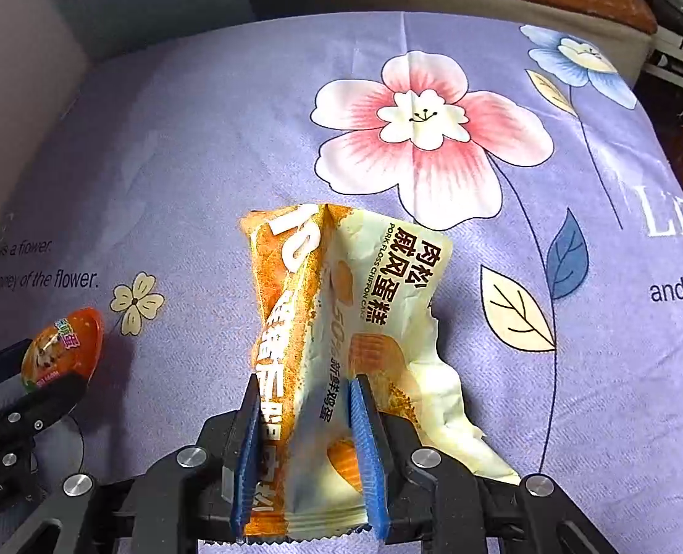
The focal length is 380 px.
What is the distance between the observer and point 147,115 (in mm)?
289

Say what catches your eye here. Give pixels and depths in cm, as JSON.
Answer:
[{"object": "cloth", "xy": [438, 49], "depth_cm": 27.6}]

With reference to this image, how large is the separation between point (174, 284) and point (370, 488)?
0.575ft

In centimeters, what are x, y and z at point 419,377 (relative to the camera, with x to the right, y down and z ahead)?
(3.2, 4.0, 14.8)

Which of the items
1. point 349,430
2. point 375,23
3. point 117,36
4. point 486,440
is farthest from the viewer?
point 117,36

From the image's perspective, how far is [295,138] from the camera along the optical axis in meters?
0.25

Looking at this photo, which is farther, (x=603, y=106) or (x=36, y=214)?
(x=36, y=214)

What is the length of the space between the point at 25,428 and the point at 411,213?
0.23m

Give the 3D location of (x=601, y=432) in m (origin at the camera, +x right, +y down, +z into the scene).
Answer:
(0.132, 0.075, 0.145)

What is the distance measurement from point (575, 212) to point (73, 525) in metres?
0.26

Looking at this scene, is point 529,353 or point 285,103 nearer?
point 529,353

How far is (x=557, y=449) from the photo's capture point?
14.5 cm

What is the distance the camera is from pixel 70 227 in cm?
24.7

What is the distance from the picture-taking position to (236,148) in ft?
0.82

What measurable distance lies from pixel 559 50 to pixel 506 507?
14.87 inches

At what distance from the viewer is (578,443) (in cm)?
14.5

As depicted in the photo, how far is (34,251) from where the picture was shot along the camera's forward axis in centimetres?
24.4

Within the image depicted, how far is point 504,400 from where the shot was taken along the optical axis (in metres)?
0.16
